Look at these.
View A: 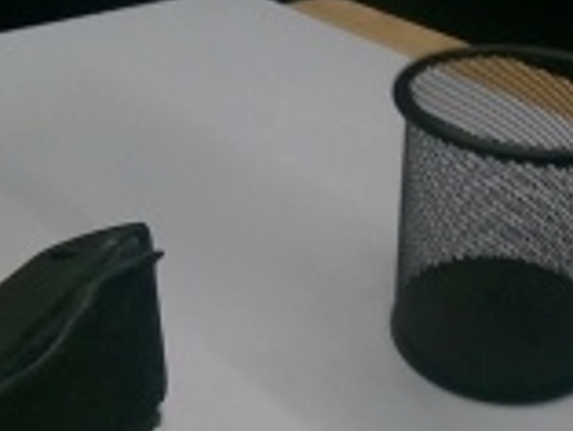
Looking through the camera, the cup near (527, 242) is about 23.1 cm away.
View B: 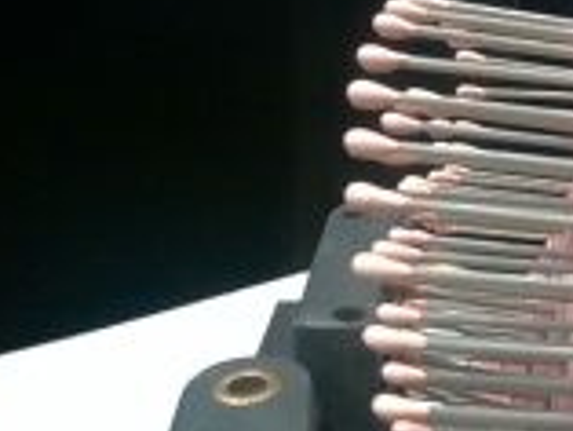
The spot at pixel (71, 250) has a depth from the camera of 131.8 cm.
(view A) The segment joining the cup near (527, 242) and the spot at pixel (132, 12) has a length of 45.3 cm.
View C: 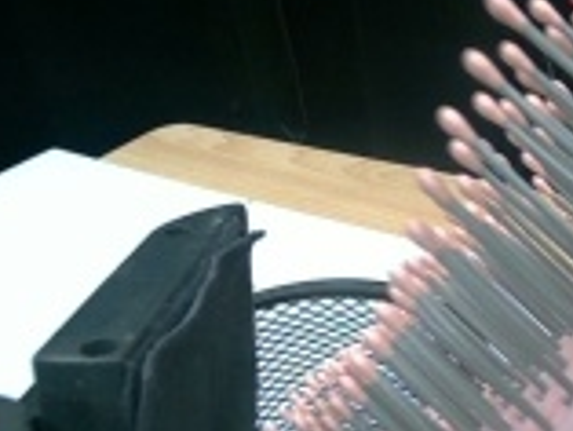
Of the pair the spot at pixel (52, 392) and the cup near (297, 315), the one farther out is the cup near (297, 315).
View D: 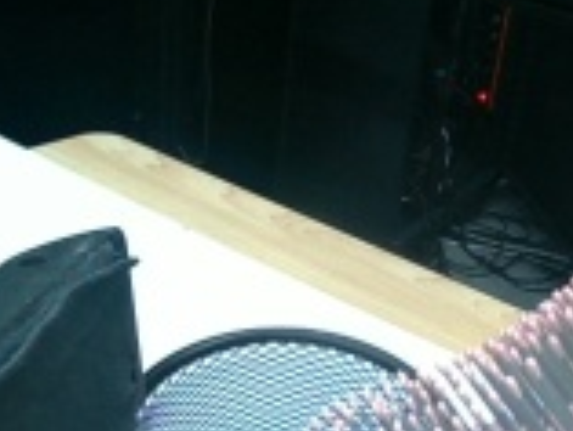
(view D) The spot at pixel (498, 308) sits 48.3 cm from the camera.
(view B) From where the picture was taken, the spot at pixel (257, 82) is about 139.5 cm away.
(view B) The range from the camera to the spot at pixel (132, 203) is 134.7 cm.
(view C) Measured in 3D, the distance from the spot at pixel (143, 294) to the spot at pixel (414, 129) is 160.2 cm.
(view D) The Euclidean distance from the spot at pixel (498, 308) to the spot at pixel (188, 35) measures 110.0 cm.
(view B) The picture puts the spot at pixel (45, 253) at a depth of 130.0 cm.
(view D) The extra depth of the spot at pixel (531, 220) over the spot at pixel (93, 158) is 134.5 cm.
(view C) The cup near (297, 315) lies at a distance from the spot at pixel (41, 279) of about 26.8 cm.
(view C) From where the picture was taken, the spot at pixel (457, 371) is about 7.0 cm away.
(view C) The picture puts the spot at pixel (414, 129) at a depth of 164.5 cm.
